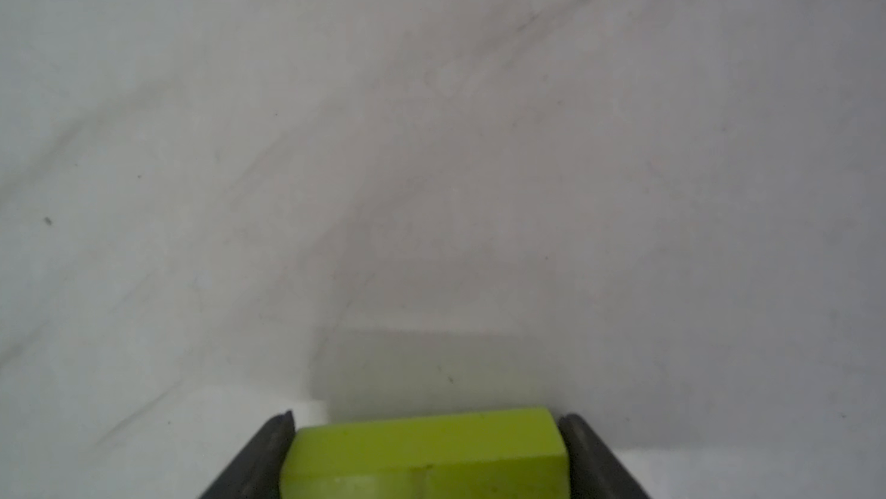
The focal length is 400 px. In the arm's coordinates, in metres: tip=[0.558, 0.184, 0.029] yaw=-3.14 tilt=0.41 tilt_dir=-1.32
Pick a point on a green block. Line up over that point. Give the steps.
Green block: pixel (447, 490)
Where the gripper would land: (428, 436)
Gap right in the image ≈ 0.005 m
Gap up in the image ≈ -0.003 m
Image right, in the arm's axes = (cos(yaw), sin(yaw)) = (cos(-3.14), sin(-3.14)) = (-1.000, -0.002)
Image up, in the arm's axes = (-sin(yaw), cos(yaw)) = (0.002, -1.000)
Move = gap right × image right + gap up × image up = 0.005 × (-1.000, -0.002) + (-0.003) × (0.002, -1.000) = (-0.005, 0.003) m
Goal = tip + move = (0.558, 0.184) + (-0.005, 0.003) = (0.553, 0.187) m
Length of the move = √((-0.005)² + 0.003²) = 0.006 m
Lined up to begin with (within 0.02 m)? 0.006 < 0.02, so yes
